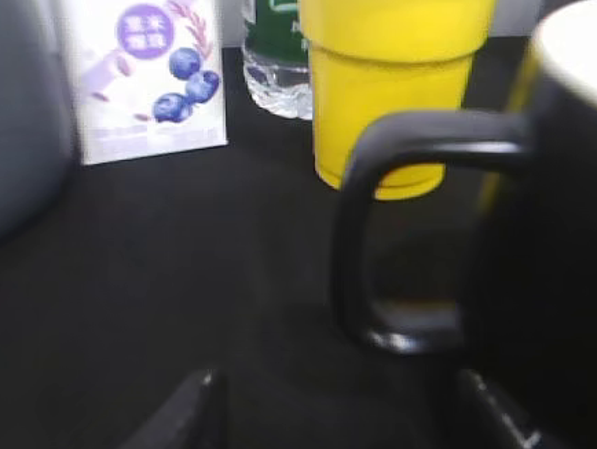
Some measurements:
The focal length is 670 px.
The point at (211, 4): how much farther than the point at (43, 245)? About 1.3 in further away.
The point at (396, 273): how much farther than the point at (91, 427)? About 1.9 in further away.
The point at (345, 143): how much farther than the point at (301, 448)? About 3.2 in further away.
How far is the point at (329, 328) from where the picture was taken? I'd estimate 7.0 in.
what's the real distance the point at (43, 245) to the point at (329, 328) I'd say 3.6 in.
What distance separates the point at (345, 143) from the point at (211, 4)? It comes to 2.7 in.
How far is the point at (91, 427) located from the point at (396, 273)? It's about 3.7 in.
